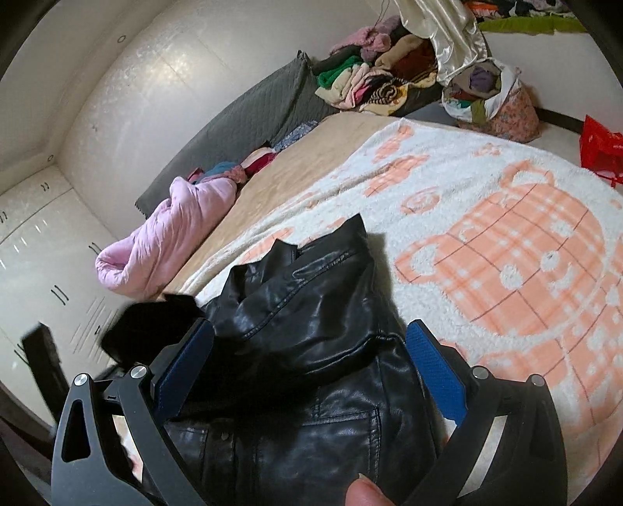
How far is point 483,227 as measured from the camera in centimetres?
21.8

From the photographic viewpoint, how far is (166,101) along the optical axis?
1666mm

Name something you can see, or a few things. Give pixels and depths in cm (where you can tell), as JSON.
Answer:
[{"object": "stuffed bag", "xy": [494, 101]}, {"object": "red bag", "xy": [600, 147]}, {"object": "black leather jacket", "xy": [311, 311], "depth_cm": 25.7}, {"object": "held sleeve", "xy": [147, 334]}]

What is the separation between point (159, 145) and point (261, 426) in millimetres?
2594

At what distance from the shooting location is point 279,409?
0.704 feet

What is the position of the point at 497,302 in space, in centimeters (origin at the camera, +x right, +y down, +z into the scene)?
(16.3, 4.2, 15.8)

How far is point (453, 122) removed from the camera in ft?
3.525

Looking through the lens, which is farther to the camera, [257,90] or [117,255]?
[257,90]

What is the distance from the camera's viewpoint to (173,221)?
39.46 inches

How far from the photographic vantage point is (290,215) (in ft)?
1.942

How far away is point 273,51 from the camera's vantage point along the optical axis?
156.1 centimetres

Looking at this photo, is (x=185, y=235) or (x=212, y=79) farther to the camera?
(x=212, y=79)

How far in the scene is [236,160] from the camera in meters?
1.892

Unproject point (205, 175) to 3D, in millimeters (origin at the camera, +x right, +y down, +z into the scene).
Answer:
(-697, -526, 1415)

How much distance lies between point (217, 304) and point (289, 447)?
13.54 inches

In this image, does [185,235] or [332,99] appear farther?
[332,99]

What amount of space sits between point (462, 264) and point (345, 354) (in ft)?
0.485

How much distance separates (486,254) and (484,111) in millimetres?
1200
